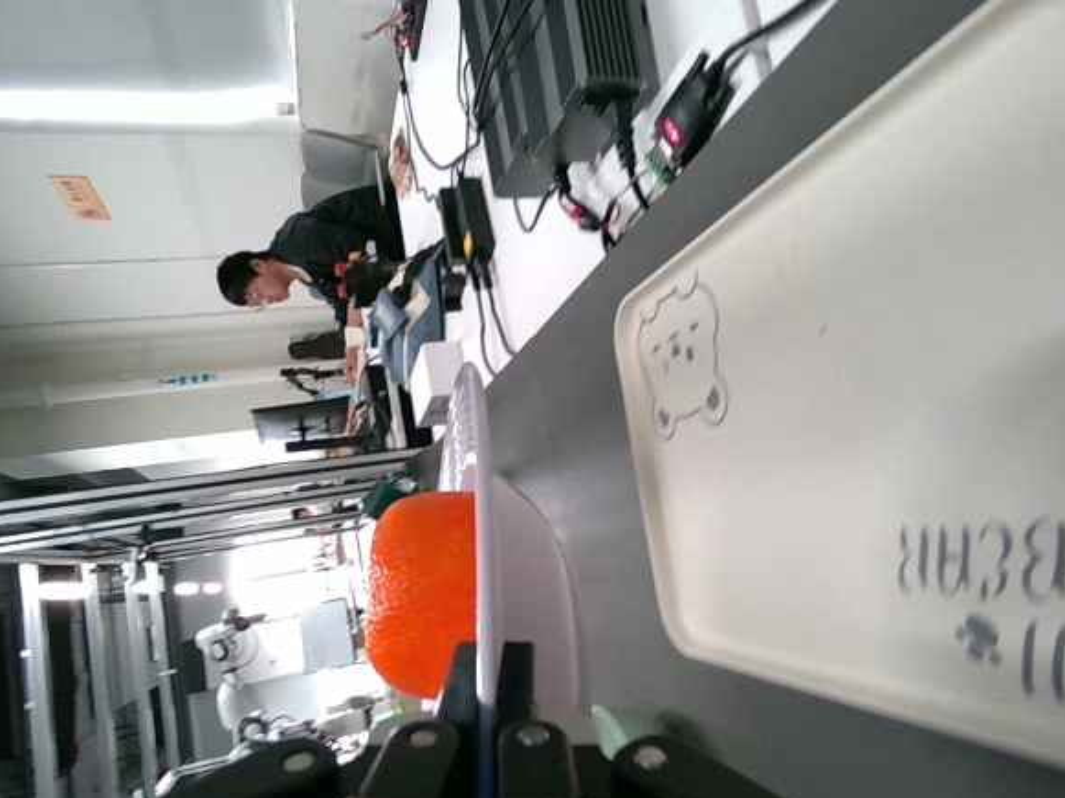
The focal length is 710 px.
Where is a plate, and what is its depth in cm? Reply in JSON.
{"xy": [866, 367], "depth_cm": 32.9}
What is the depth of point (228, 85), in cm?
296.5
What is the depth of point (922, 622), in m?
0.31
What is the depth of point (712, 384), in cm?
45.2
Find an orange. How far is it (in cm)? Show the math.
Position in the image: (422, 576)
Edges: (420, 494), (420, 696)
Span in pixels = 696 - 494 = 202 px
Real span ~ 5.8 cm
Distance from the camera = focal length * real span / span in pixels = 710 * 5.8 / 202 = 20.4 cm
